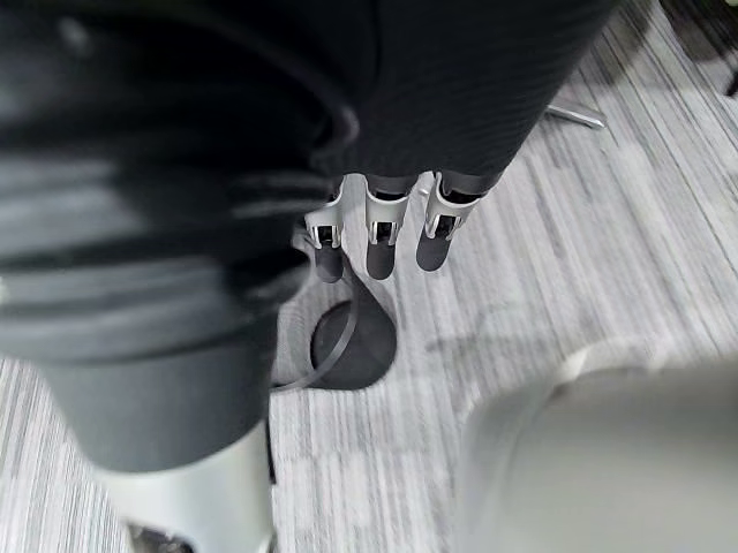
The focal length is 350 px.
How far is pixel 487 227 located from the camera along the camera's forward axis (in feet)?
2.08

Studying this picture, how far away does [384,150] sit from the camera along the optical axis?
0.08 metres

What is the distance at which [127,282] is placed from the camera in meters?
0.05

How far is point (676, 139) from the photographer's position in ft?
1.83

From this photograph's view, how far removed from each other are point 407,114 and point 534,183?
0.66m

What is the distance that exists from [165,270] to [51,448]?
4.016 ft

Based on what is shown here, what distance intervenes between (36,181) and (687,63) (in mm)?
907

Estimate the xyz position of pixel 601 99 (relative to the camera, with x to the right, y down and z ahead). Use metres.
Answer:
(0.441, -0.350, 0.630)

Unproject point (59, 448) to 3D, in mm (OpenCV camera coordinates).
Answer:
(-773, 406, 892)

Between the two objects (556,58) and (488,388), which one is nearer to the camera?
(556,58)

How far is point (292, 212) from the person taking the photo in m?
0.06

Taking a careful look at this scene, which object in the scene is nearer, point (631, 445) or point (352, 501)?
point (631, 445)

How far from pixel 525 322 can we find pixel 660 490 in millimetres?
467

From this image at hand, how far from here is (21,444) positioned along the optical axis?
0.96m

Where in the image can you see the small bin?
[347,347]

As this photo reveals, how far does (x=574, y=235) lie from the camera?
572 millimetres

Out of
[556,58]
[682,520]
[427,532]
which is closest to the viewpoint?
[556,58]

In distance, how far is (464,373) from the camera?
56.9 centimetres
